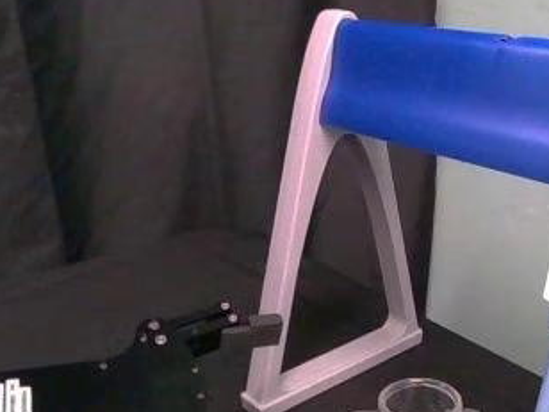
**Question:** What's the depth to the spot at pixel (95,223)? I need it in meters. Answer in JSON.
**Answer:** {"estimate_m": 0.807}

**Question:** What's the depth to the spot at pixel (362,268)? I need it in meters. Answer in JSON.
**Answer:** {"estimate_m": 0.984}

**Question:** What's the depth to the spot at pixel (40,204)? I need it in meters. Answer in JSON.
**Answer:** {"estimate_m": 0.748}

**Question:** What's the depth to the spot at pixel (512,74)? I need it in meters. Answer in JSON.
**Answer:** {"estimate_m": 0.346}

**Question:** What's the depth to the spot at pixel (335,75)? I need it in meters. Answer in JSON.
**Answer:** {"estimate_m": 0.452}

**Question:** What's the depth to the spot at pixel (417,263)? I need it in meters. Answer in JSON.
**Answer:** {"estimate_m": 1.039}

